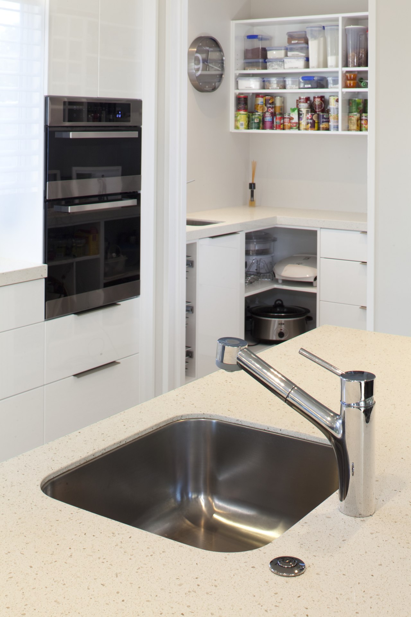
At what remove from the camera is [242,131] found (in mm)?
4660

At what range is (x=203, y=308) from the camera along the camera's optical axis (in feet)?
12.2

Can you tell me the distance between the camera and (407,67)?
2.80 meters

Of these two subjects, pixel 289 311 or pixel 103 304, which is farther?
pixel 289 311

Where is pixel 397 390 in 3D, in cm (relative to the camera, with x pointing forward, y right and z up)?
(141, 40, -17)

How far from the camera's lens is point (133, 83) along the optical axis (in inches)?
115

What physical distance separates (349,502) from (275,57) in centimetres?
401

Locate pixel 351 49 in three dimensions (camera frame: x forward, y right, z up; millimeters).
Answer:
(4152, 890, 1578)

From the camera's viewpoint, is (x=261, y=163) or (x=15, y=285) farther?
(x=261, y=163)

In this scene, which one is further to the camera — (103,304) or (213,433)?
(103,304)

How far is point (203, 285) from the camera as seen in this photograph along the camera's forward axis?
370cm

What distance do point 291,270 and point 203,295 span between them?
87 cm

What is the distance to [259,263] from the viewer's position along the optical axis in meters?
4.63

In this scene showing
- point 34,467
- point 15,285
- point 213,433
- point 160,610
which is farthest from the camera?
point 15,285

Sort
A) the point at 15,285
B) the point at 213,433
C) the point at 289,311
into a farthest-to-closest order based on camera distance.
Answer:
the point at 289,311
the point at 15,285
the point at 213,433

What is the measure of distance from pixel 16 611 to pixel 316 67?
412 cm

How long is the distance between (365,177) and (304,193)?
47cm

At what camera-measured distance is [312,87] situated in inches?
173

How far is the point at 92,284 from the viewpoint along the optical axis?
285 cm

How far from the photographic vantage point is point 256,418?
126 cm

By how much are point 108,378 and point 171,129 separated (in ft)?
3.79

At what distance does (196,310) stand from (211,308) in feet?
0.46

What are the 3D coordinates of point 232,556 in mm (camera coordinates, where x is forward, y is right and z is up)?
(829, 33, -302)
